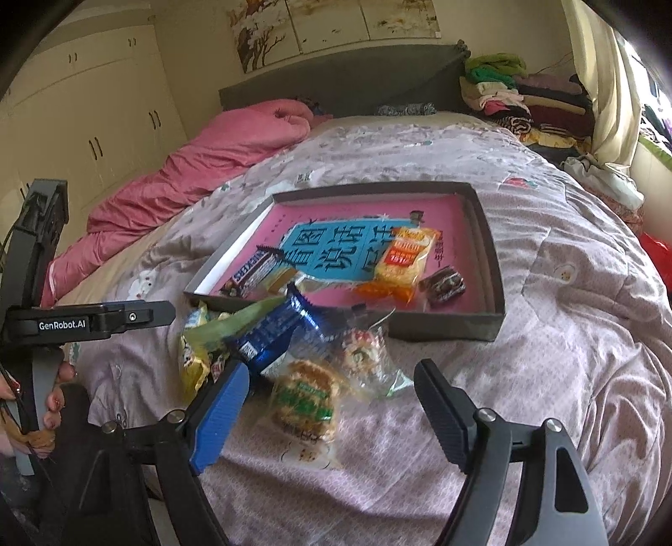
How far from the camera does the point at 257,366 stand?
0.17 metres

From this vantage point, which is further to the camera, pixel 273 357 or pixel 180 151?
pixel 180 151

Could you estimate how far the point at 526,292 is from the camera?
0.19m

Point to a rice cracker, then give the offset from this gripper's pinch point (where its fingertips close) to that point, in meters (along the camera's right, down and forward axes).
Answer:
(307, 399), offset (-0.016, 0.024, 0.009)

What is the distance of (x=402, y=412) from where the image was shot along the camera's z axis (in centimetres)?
15.1

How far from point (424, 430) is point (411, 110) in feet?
5.99

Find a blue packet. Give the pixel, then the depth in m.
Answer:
(273, 328), 0.171 m

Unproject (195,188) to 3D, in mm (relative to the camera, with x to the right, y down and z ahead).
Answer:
(-417, -320, 655)

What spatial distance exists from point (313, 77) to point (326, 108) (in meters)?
0.33

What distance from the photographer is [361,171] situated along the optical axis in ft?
1.61

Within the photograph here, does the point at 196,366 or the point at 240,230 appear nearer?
the point at 196,366

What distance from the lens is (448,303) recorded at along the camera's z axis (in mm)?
186

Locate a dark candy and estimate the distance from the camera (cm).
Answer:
(443, 285), 18.1 cm

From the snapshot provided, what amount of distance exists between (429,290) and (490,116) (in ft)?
5.43

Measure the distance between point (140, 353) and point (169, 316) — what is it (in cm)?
11.3

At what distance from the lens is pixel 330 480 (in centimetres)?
12.2

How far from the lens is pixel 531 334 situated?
0.15m

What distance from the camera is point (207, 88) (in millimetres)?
1775

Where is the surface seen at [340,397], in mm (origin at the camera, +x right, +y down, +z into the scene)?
(5, 61, 143)

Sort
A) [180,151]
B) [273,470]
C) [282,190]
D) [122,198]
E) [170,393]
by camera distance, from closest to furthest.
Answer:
[273,470] → [170,393] → [282,190] → [122,198] → [180,151]
